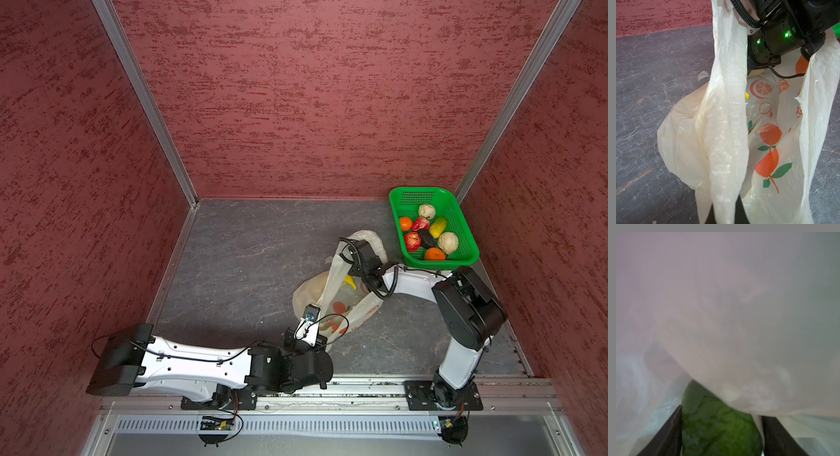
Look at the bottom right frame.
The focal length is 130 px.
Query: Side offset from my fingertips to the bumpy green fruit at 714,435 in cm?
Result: left: 0.3 cm
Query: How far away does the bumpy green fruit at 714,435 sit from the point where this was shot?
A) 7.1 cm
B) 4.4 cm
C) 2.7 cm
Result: A) 7.1 cm
